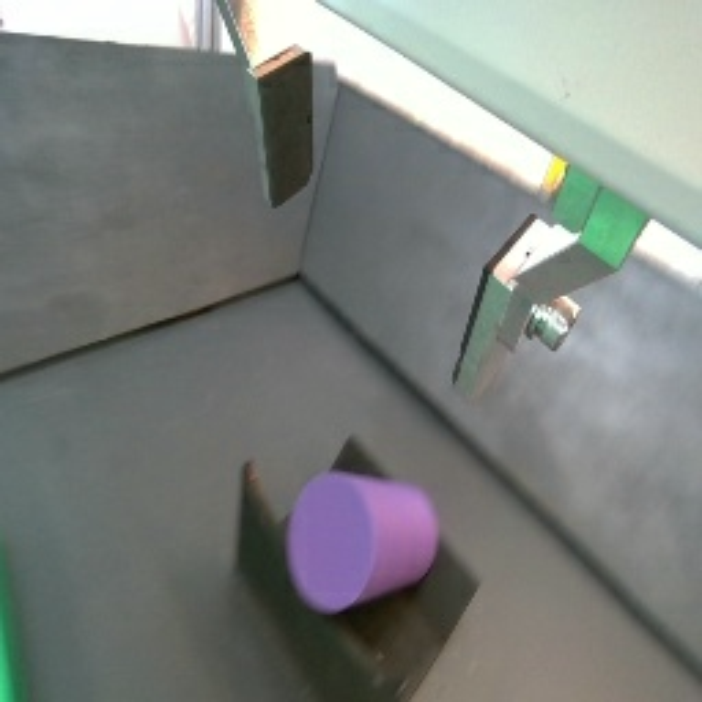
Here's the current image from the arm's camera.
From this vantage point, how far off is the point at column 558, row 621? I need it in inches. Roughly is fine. 12 in
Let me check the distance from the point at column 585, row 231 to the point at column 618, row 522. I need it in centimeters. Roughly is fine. 33 cm
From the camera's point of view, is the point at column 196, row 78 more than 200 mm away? yes
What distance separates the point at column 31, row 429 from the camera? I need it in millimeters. 317 mm
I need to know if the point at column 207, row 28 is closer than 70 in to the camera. yes
